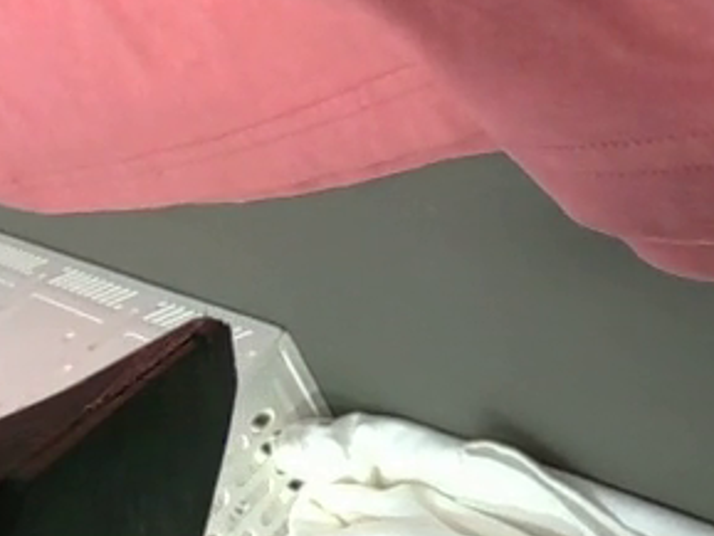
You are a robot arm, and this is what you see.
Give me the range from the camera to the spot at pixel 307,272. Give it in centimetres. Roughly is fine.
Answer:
Around 34 centimetres.
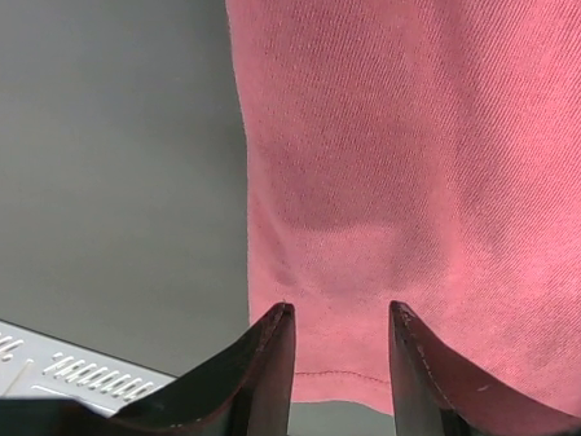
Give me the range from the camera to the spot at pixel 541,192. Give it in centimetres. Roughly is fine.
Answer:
Around 12 centimetres.
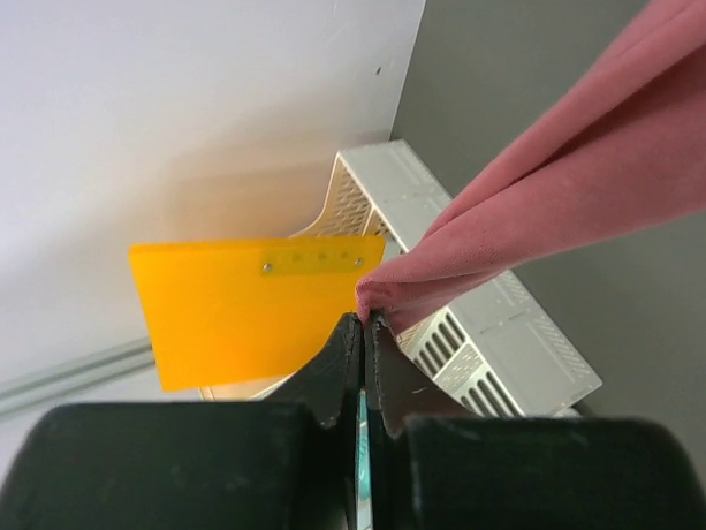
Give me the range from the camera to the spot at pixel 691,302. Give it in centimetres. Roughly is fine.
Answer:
Around 30 centimetres.
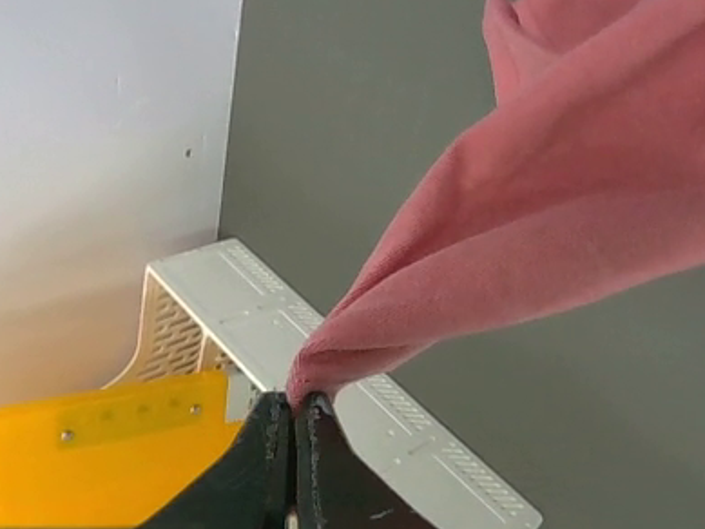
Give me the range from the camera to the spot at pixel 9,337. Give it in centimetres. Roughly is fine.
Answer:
Around 51 centimetres.
